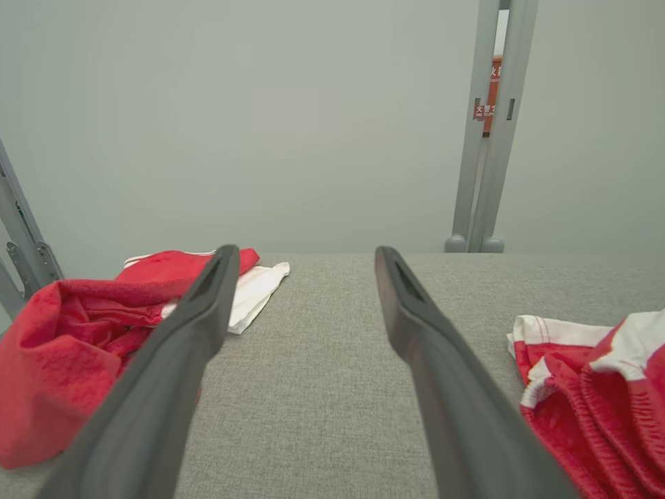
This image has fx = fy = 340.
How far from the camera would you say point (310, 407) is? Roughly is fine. Close to 228 mm.
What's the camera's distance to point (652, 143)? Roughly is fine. Estimated at 596 mm.
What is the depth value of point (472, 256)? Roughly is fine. The camera is 412 mm from point (472, 256).
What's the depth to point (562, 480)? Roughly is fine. Approximately 53 mm.
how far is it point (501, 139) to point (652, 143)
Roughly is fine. ~244 mm
